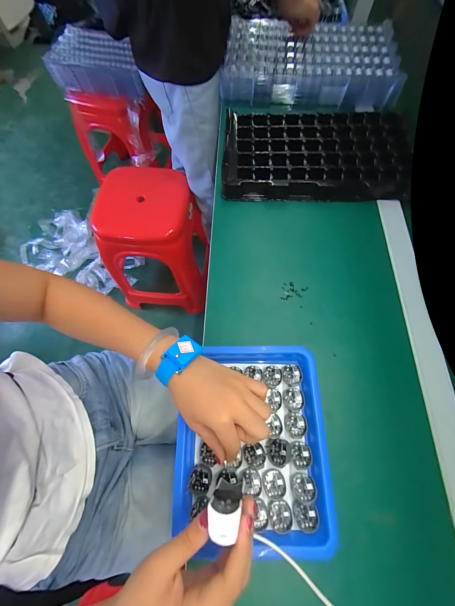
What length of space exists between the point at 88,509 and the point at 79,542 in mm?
40

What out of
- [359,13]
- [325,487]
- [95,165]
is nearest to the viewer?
[325,487]

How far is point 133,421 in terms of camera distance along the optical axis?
0.43 metres

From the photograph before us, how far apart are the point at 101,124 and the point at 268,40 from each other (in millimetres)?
732

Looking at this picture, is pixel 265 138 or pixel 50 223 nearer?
pixel 265 138

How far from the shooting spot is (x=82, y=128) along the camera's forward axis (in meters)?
1.05

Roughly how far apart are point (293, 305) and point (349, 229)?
0.635 feet

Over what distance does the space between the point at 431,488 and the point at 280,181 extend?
1.557 feet

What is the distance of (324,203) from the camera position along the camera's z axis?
45.8cm

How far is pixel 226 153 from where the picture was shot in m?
0.48

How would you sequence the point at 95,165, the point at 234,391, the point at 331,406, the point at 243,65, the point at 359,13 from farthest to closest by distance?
the point at 95,165, the point at 359,13, the point at 243,65, the point at 331,406, the point at 234,391

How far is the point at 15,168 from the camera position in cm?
131.8

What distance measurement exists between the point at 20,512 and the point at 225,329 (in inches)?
11.82

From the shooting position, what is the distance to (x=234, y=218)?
1.493 feet

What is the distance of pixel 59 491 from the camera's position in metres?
0.30

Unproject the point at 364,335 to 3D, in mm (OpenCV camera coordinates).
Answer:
(198, 47, 361)

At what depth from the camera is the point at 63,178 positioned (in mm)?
1375

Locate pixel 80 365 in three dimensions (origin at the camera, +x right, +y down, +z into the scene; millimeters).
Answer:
(-255, 109, 434)

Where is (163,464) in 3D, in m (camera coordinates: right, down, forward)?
(-0.107, 0.271, 0.417)

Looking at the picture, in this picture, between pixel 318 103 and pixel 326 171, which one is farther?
pixel 318 103

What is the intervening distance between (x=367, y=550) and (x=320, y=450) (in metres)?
0.10

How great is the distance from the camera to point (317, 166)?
1.499 ft

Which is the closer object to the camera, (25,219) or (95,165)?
(95,165)
